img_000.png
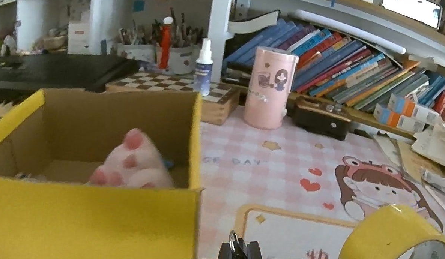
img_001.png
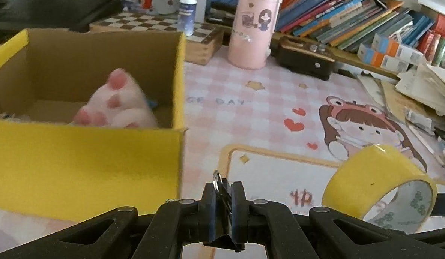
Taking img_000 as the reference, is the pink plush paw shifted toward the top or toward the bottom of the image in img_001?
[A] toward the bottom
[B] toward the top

[B] toward the top

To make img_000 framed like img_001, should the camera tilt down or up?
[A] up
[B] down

[B] down

